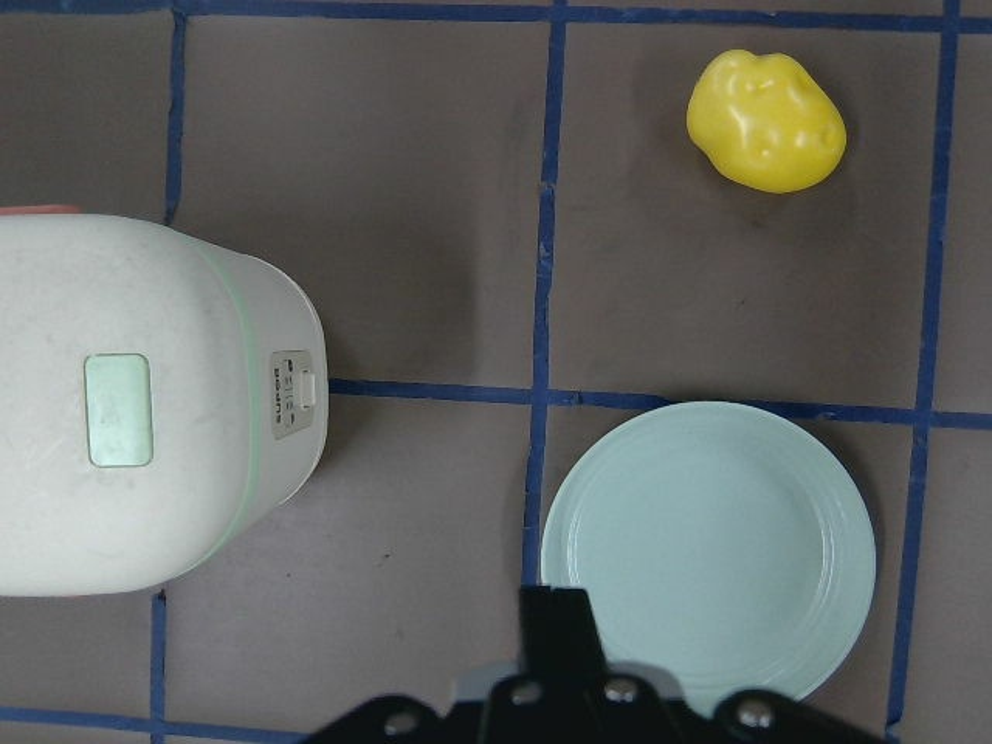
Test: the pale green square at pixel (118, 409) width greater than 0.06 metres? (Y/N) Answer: N.
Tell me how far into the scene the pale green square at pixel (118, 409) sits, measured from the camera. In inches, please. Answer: 11.2 inches, roughly.
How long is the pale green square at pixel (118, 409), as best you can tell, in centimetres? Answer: 4.5 centimetres.
